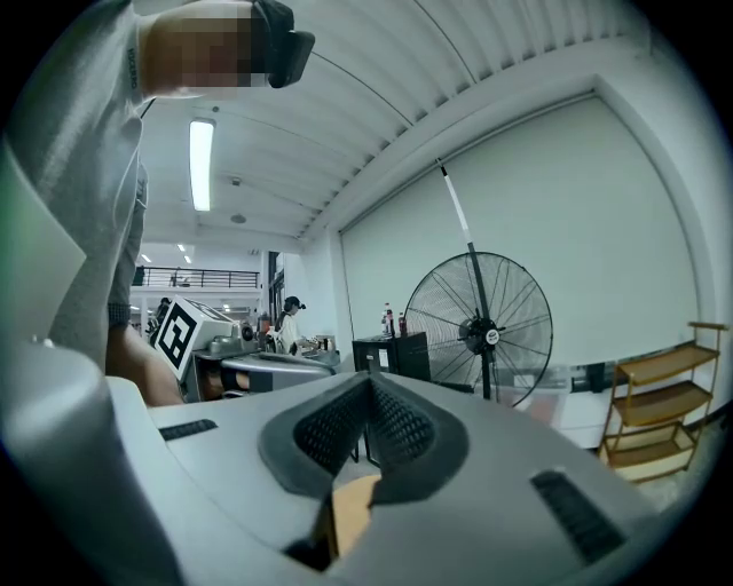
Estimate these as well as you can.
[INFO] point x=332, y=171 distance from viewpoint (m): 1.73
[INFO] point x=422, y=366 distance from viewpoint (m): 1.07
[INFO] point x=215, y=202 distance from viewpoint (m): 1.69
[INFO] point x=347, y=221 distance from viewpoint (m): 2.34
[INFO] point x=258, y=199 distance from viewpoint (m): 1.92
[INFO] point x=439, y=262 distance from viewpoint (m): 1.45
